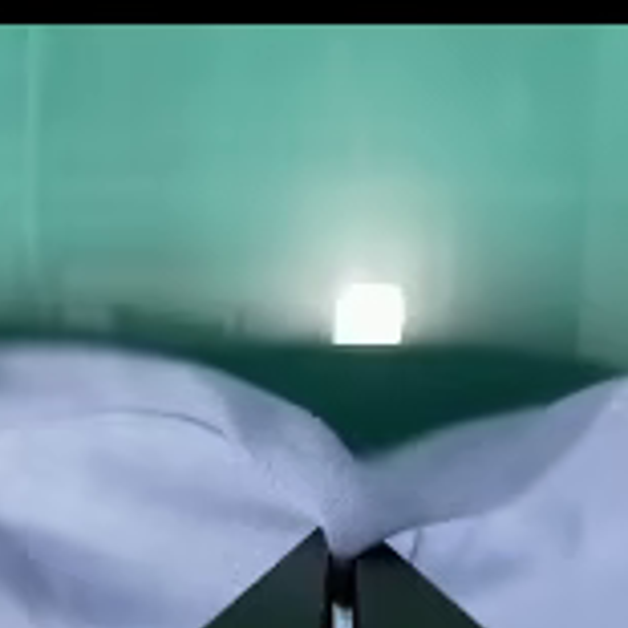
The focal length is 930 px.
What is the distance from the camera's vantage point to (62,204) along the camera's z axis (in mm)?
331

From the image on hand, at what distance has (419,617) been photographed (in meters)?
0.125

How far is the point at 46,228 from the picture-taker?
0.332 m

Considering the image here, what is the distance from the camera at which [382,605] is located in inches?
5.12

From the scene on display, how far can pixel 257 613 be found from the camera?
0.124m

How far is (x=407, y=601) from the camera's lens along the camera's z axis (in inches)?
5.17
